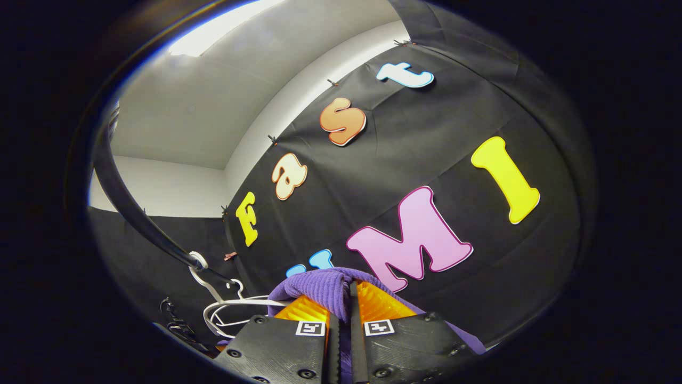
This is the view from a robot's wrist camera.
Query: Where along the depth axis is pixel 206,189, counting from the camera?
Result: 1759 millimeters.
Query: Range to pixel 394,225?
Result: 492 millimeters.
Query: Which of pixel 473,235 and pixel 359,84 is the camera farther from?
Result: Pixel 359,84.
